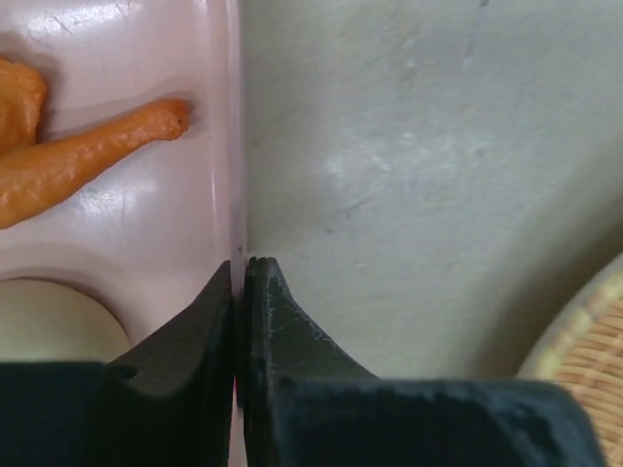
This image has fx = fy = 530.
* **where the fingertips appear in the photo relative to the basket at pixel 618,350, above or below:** above
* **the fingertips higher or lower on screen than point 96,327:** higher
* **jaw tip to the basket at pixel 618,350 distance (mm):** 122
